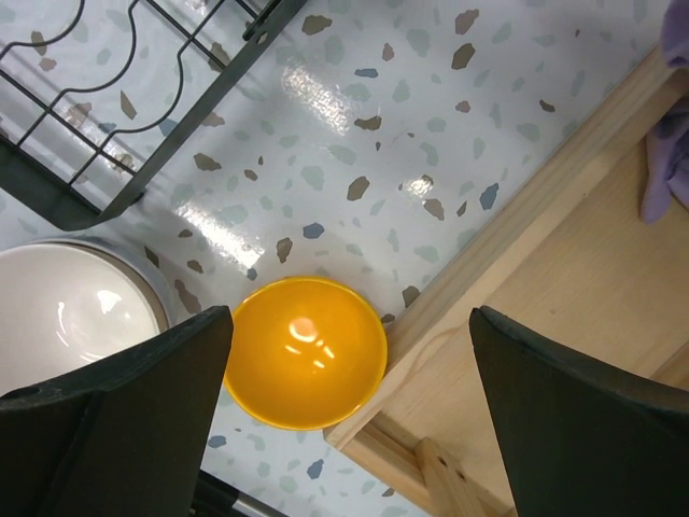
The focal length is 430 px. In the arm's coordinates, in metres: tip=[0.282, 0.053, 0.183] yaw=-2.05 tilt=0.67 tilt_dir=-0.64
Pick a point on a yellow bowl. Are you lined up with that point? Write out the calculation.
Yellow bowl: pixel (309, 345)
Going straight down, the gripper lands at: (322, 238)
Error right in the image ≈ -0.012 m
Error up in the image ≈ -0.076 m
Image right, in the arm's axes = (cos(yaw), sin(yaw)) = (cos(-2.05), sin(-2.05)) = (-0.461, -0.887)
Image up, in the arm's axes = (-sin(yaw), cos(yaw)) = (0.887, -0.461)
Move = error right × image right + error up × image up = -0.012 × (-0.461, -0.887) + (-0.076) × (0.887, -0.461) = (-0.062, 0.046) m
New position = tip + move = (0.282, 0.053) + (-0.062, 0.046) = (0.220, 0.099) m
Distance to move = √((-0.062)² + 0.046²) = 0.077 m
Lined up (within 0.02 m)? 0.077 ≥ 0.02, so no
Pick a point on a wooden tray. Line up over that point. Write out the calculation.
Wooden tray: pixel (567, 250)
Going straight down, the gripper lands at: (322, 238)
Error right in the image ≈ 0.198 m
Error up in the image ≈ -0.013 m
Image right, in the arm's axes = (cos(yaw), sin(yaw)) = (cos(-2.05), sin(-2.05)) = (-0.461, -0.887)
Image up, in the arm's axes = (-sin(yaw), cos(yaw)) = (0.887, -0.461)
Move = error right × image right + error up × image up = 0.198 × (-0.461, -0.887) + (-0.013) × (0.887, -0.461) = (-0.103, -0.170) m
New position = tip + move = (0.282, 0.053) + (-0.103, -0.170) = (0.179, -0.117) m
Distance to move = √((-0.103)² + (-0.170)²) = 0.199 m
Lined up before the move (within 0.02 m)? 0.199 ≥ 0.02, so no
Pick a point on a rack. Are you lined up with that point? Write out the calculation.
Rack: pixel (58, 196)
Going straight down, the gripper lands at: (322, 238)
Error right in the image ≈ -0.166 m
Error up in the image ≈ 0.035 m
Image right, in the arm's axes = (cos(yaw), sin(yaw)) = (cos(-2.05), sin(-2.05)) = (-0.461, -0.887)
Image up, in the arm's axes = (-sin(yaw), cos(yaw)) = (0.887, -0.461)
Move = error right × image right + error up × image up = -0.166 × (-0.461, -0.887) + 0.035 × (0.887, -0.461) = (0.108, 0.131) m
New position = tip + move = (0.282, 0.053) + (0.108, 0.131) = (0.390, 0.184) m
Distance to move = √(0.108² + 0.131²) = 0.170 m
Lined up (within 0.02 m)? 0.170 ≥ 0.02, so no
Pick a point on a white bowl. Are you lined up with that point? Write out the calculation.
White bowl: pixel (72, 309)
Going straight down, the gripper lands at: (322, 238)
Error right in the image ≈ -0.170 m
Error up in the image ≈ -0.040 m
Image right, in the arm's axes = (cos(yaw), sin(yaw)) = (cos(-2.05), sin(-2.05)) = (-0.461, -0.887)
Image up, in the arm's axes = (-sin(yaw), cos(yaw)) = (0.887, -0.461)
Move = error right × image right + error up × image up = -0.170 × (-0.461, -0.887) + (-0.040) × (0.887, -0.461) = (0.043, 0.169) m
New position = tip + move = (0.282, 0.053) + (0.043, 0.169) = (0.325, 0.222) m
Distance to move = √(0.043² + 0.169²) = 0.174 m
Lined up (within 0.02 m)? 0.174 ≥ 0.02, so no
